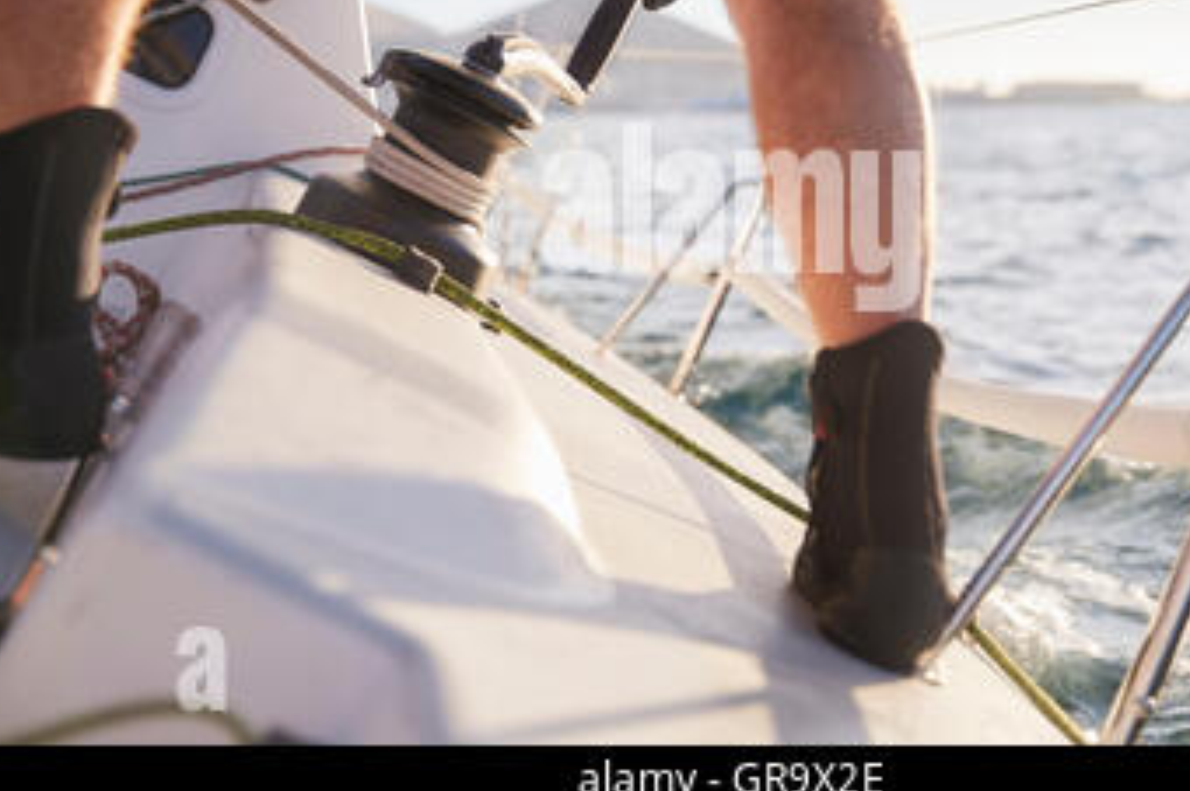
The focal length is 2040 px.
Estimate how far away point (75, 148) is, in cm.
118.7
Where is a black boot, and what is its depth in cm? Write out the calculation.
Location: (876, 498)
Opposite edges: (876, 334), (876, 663)
Size in the image = 663 - 334 = 329 px
True size ~ 19.4 cm
Distance from the camera = focal length * true size / size in the image = 2040 * 19.4 / 329 = 120.3 cm
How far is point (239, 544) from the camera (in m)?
0.954
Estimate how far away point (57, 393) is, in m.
1.181
